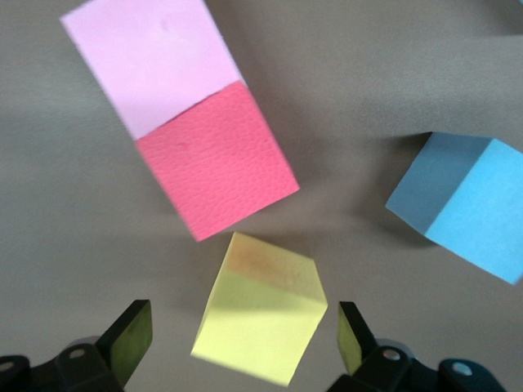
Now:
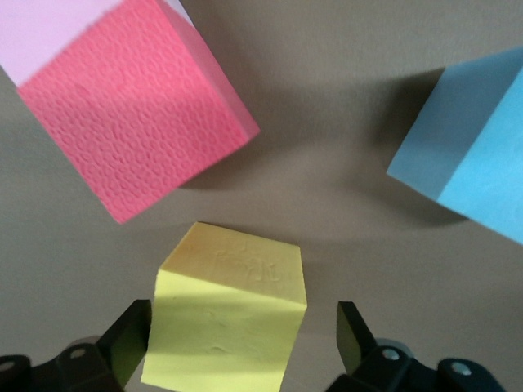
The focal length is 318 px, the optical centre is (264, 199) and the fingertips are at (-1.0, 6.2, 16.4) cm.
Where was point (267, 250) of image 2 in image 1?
[292, 260]
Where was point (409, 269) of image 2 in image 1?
[397, 280]
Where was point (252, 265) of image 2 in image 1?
[284, 271]
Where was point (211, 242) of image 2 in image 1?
[251, 251]
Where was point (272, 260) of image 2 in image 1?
[297, 269]
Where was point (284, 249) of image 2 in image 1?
[304, 261]
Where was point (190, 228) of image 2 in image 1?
[232, 236]
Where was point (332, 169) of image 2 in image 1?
[344, 200]
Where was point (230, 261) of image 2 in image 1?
[268, 267]
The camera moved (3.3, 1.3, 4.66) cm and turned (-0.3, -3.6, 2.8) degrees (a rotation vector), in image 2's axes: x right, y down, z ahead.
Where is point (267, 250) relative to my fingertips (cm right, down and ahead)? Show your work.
In image 1: (292, 260)
Lens distortion: small
With the camera's turn undone = (292, 260) rotated by (0.3, 3.6, -2.8) degrees = (315, 257)
Parallax in x = 315 - 267 = 48 px
Pixels from centre = 315 - 264 = 51 px
Depth = (focal length * move right - pixels from centre * move ahead) / parallax = (318 * 3.3 - 51 * 4.66) / 48 = (1049.4 - 237.66) / 48 = 811.74 / 48 = 16.9 cm
Right of the camera = (x - centre x) * depth / focal length = (267 - 264) * 16.9 / 318 = 0.2 cm
Down from the camera = (y - centre y) * depth / focal length = (250 - 199) * 16.9 / 318 = 2.7 cm
Offset = (right, down, depth) - fingertips = (0.2, 2.7, 16.9) - (-1.0, 6.2, 16.4) = (1.2, -3.5, 0.5) cm
Would the fingertips close on that exact spot? no
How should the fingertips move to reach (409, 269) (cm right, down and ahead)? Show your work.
In image 1: (397, 280)
Lens distortion: small
With the camera's turn undone = (397, 280) rotated by (0.3, 3.6, -2.8) degrees = (425, 273)
Parallax in x = 425 - 409 = 16 px
Pixels from centre = 425 - 264 = 161 px
Depth = (focal length * move right - pixels from centre * move ahead) / parallax = (318 * 3.3 - 161 * 4.66) / 16 = (1049.4 - 750.26) / 16 = 299.14 / 16 = 18.7 cm
Right of the camera = (x - centre x) * depth / focal length = (409 - 264) * 18.7 / 318 = 8.5 cm
Down from the camera = (y - centre y) * depth / focal length = (269 - 199) * 18.7 / 318 = 4.1 cm
Offset = (right, down, depth) - fingertips = (8.5, 4.1, 18.7) - (-1.0, 6.2, 16.4) = (9.5, -2.1, 2.3) cm
Would the fingertips close on that exact spot? no
